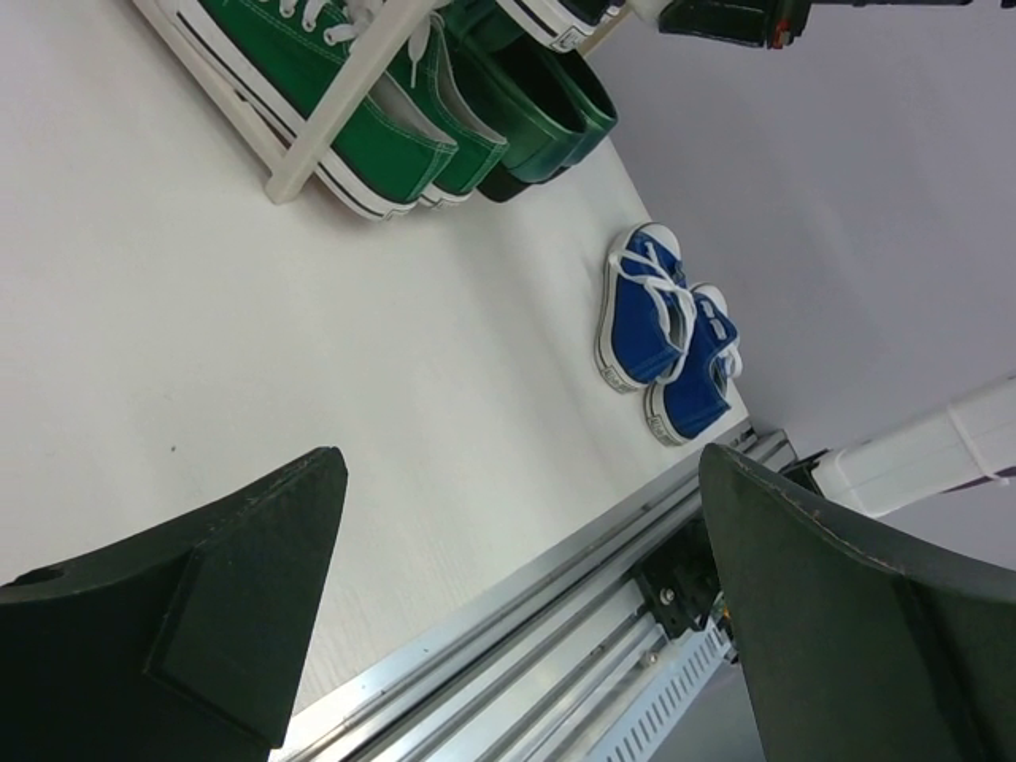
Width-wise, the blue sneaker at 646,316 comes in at 0.091 metres.
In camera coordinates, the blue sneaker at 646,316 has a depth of 0.591 metres.
